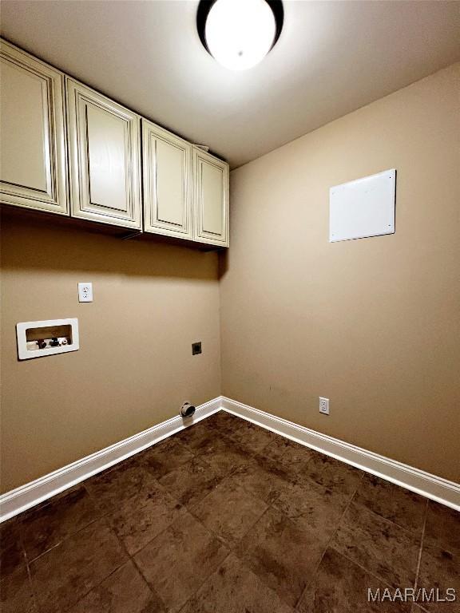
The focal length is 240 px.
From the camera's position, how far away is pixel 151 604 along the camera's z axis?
94 centimetres

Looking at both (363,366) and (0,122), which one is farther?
(363,366)

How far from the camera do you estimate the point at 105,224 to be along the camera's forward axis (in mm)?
1480

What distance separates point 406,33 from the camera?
113 centimetres

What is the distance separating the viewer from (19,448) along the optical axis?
1.38 m

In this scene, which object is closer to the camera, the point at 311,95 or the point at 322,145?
the point at 311,95

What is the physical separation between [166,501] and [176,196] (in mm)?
2022

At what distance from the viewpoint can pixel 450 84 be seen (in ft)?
4.24

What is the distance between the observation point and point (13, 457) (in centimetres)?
136

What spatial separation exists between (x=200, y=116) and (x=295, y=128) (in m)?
0.71

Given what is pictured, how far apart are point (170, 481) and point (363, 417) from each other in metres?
1.38

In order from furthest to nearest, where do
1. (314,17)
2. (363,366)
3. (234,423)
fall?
(234,423) → (363,366) → (314,17)

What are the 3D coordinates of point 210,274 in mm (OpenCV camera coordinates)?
(-201, -324, 2457)

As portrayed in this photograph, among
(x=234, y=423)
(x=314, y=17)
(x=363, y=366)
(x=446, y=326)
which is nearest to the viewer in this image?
(x=314, y=17)

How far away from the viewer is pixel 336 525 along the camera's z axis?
1.25m

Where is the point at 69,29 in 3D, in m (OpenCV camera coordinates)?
(-0.74, -1.28, 1.10)

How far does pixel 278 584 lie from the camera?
3.27ft

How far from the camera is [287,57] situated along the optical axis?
124cm

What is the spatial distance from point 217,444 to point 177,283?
1.40m

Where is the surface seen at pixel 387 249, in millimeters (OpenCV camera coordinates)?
(1007, -365, 1527)

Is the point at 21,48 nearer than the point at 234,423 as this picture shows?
Yes

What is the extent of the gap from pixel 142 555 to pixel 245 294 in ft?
6.03

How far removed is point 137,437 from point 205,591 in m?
1.10
